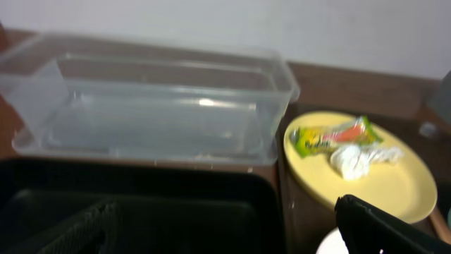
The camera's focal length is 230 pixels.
Report the distance the plate at pixel (x=397, y=188) lies ahead of the fingertips along the gripper's heading. Measure in centimeters. Tell me briefly.
=> Estimated 15.3 cm.
Does the plate at pixel (x=397, y=188) sit on the left-hand side of the gripper in this picture? Reply YES or NO.
=> NO.
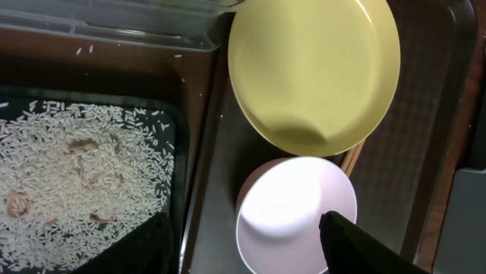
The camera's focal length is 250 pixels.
Report the distance the rice at pixel (x=103, y=180) lies ahead of the fingertips along the gripper's heading. Measure in centimeters. Tell me briefly.
=> Estimated 9.9 cm.
Does the rice at pixel (x=103, y=180) sit on the left-hand side of the gripper in this picture? Reply YES or NO.
=> YES.
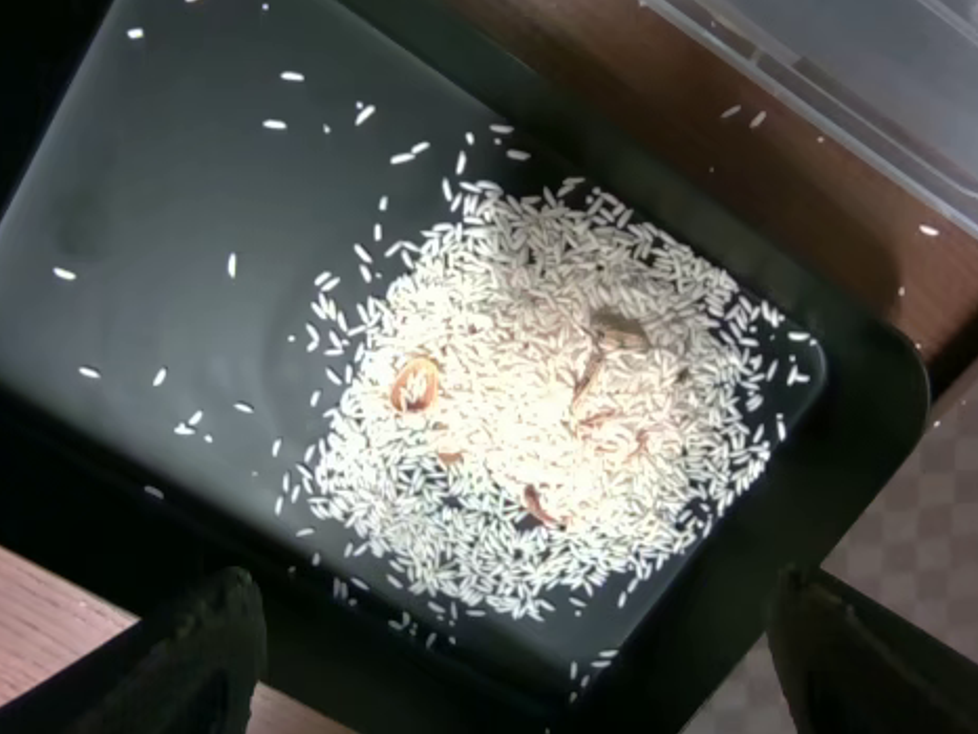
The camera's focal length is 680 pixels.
Report the distance the black tray at pixel (x=158, y=170) lies ahead of the fingertips along the gripper's heading. Measure in centimeters. Tell me briefly.
=> Estimated 13.7 cm.
Does the black tray at pixel (x=158, y=170) sit on the left-hand side of the gripper in this picture? Reply YES or NO.
=> YES.
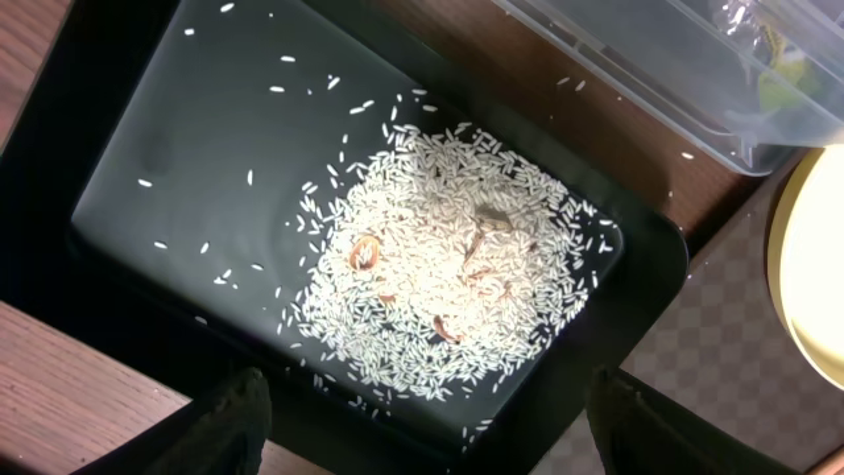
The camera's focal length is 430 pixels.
Report the distance the black tray at pixel (x=168, y=123) lies ahead of the fingertips along the gripper's heading. Measure in centimeters. Tell me briefly.
=> Estimated 13.7 cm.
Does the black tray at pixel (x=168, y=123) sit on the left-hand side of the gripper in this picture? Reply YES or NO.
=> YES.
